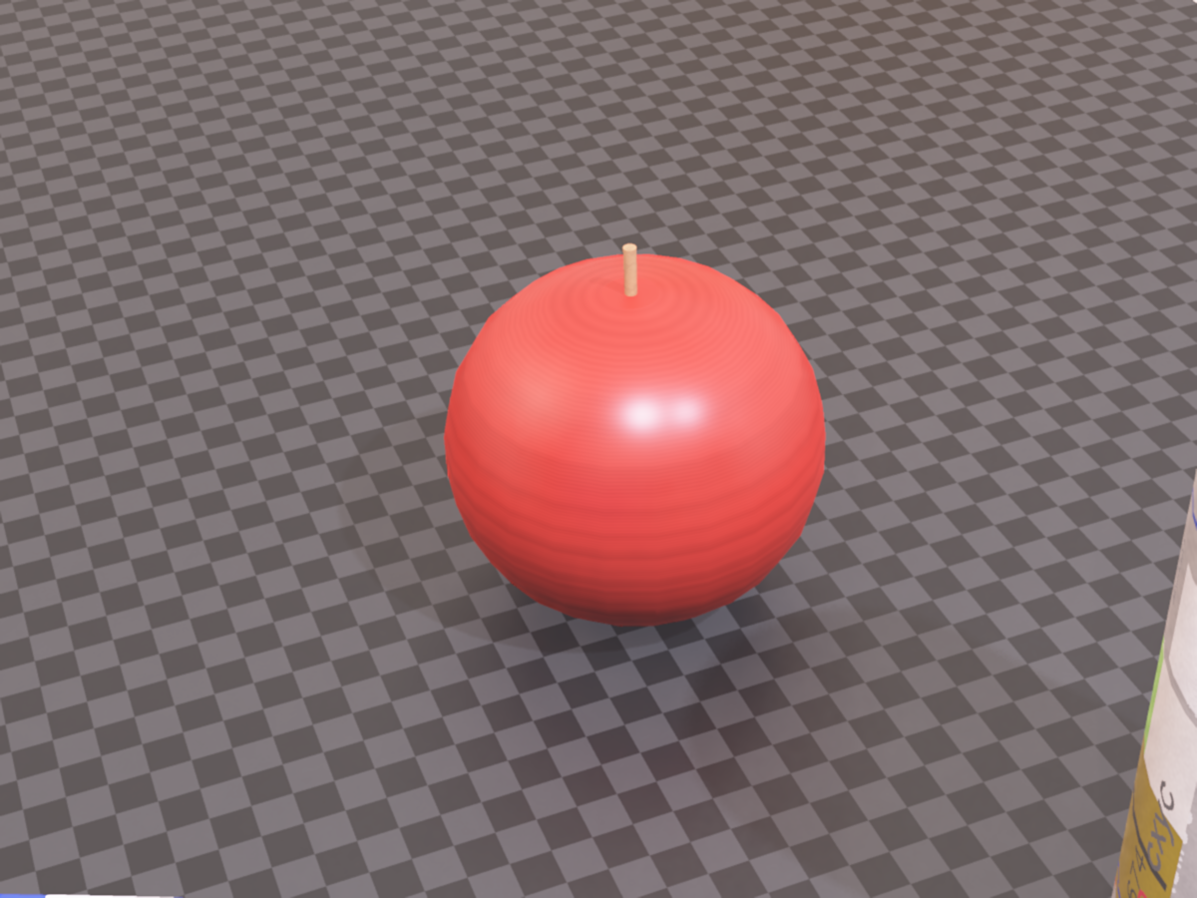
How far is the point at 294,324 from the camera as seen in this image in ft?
1.623

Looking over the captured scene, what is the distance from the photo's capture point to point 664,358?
1.180ft

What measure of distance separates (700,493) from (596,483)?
19 mm

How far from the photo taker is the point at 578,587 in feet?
1.215

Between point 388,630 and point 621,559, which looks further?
point 388,630

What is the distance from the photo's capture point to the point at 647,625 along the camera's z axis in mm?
385

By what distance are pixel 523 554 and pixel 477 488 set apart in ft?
0.051

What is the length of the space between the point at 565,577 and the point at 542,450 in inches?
1.03

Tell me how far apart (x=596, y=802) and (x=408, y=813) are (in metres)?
0.035

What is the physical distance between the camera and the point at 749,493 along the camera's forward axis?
36.3cm

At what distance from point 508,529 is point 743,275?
160mm

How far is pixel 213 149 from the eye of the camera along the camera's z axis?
57.0 centimetres

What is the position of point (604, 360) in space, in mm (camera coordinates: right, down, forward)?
(1, -16, 360)

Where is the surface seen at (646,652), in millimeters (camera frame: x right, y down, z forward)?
(10, 41, 395)

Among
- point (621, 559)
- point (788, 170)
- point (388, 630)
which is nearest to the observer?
point (621, 559)

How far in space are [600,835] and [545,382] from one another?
8.4 centimetres

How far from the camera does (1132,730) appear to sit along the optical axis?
0.373 meters

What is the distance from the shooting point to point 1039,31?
614 millimetres

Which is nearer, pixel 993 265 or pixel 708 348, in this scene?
pixel 708 348

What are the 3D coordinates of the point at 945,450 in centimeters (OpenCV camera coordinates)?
(8.0, 0.0, 44.5)

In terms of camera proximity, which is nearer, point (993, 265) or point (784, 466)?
point (784, 466)

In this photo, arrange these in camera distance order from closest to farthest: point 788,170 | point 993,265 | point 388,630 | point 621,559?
point 621,559 < point 388,630 < point 993,265 < point 788,170

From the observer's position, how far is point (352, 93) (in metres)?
0.596
